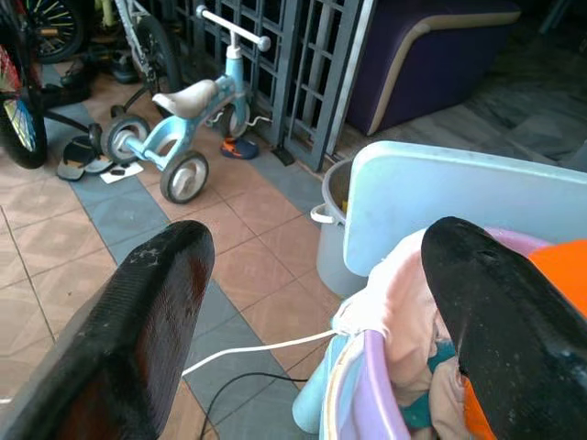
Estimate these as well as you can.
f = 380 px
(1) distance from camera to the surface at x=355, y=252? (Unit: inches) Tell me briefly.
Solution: From where the picture was taken, the surface at x=355, y=252 is about 18.9 inches away.
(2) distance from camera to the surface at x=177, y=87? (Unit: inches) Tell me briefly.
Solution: From where the picture was taken, the surface at x=177, y=87 is about 50.0 inches away.
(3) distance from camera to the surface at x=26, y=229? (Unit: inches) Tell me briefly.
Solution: From where the picture was taken, the surface at x=26, y=229 is about 40.9 inches away.
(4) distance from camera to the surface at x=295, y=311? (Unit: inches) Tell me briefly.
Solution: From where the picture was taken, the surface at x=295, y=311 is about 38.5 inches away.
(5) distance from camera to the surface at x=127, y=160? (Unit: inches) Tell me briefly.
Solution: From where the picture was taken, the surface at x=127, y=160 is about 49.1 inches away.
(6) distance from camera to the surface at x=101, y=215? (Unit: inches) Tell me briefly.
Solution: From where the picture was taken, the surface at x=101, y=215 is about 43.7 inches away.
